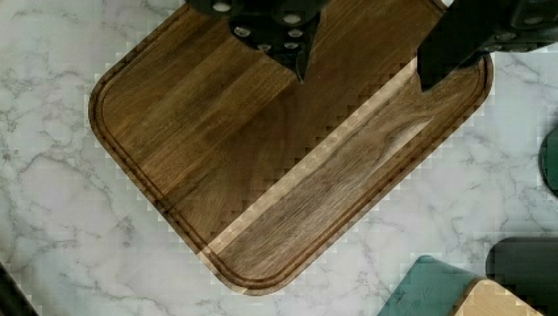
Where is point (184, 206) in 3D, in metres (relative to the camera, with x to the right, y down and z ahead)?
(-0.110, 0.057, 0.445)

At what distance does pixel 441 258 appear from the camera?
0.448 meters

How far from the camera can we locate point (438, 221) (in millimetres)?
452

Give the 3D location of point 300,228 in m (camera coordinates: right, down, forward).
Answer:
(0.017, 0.081, 0.438)

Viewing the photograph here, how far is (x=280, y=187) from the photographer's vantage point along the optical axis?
17.45 inches

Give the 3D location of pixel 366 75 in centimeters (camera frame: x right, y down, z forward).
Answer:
(9.1, -8.7, 45.4)

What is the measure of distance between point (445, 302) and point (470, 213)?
14.0 centimetres

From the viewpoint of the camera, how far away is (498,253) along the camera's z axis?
438 mm

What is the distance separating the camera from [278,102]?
0.454 m

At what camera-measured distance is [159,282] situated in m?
0.450

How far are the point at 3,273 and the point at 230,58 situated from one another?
0.310m

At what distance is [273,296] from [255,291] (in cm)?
2.5

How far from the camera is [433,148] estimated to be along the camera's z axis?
0.446m

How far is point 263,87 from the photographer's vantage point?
1.495 ft

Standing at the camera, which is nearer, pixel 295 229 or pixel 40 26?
pixel 295 229

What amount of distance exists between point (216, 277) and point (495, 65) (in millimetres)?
397

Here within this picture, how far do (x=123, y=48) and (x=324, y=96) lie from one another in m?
0.240

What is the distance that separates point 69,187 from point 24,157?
0.063 metres

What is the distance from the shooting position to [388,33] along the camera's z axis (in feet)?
1.502
